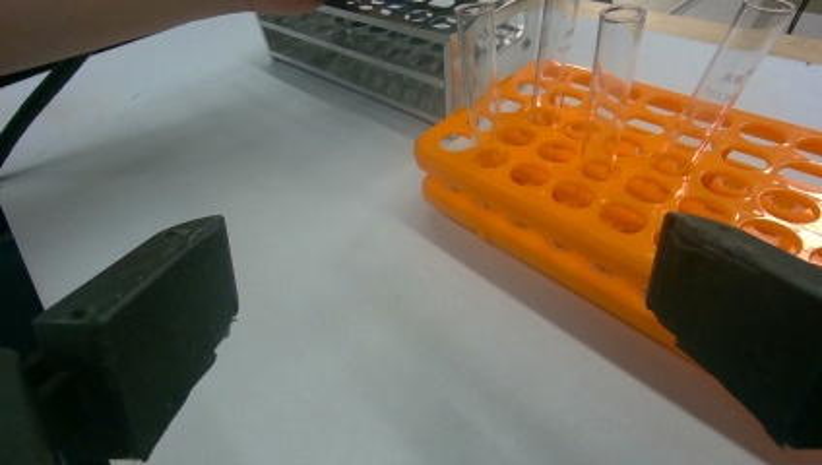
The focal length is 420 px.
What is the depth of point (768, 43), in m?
0.147
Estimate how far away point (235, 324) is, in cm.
21.2
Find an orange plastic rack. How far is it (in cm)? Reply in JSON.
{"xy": [578, 225], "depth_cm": 17.1}
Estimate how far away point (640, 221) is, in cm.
17.1
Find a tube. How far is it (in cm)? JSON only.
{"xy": [621, 30], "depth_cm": 14.7}
